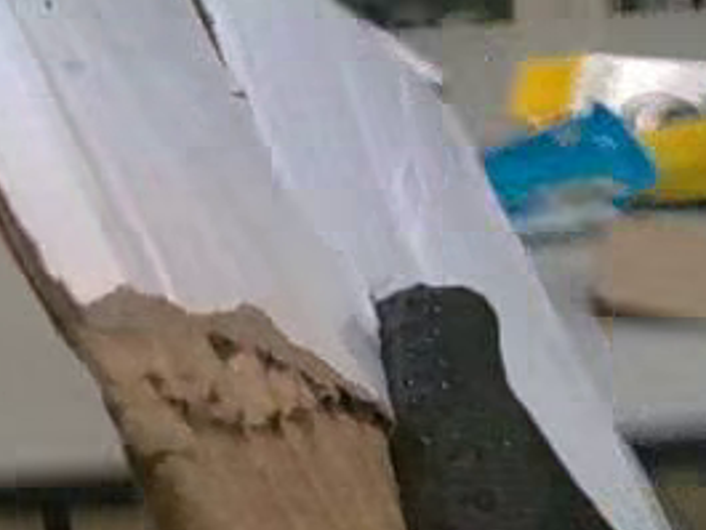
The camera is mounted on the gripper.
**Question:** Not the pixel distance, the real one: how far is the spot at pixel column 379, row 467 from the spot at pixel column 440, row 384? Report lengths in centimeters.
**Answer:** ~1.0 cm

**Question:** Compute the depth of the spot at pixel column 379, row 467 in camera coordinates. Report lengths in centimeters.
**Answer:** ~6.8 cm

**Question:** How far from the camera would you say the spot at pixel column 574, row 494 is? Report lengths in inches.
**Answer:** ~2.7 in

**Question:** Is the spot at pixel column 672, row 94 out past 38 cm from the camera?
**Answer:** yes

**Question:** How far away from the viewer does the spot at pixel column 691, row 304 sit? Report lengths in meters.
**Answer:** ~0.341 m

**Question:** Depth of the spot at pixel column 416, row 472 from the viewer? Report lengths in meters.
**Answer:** ~0.068 m

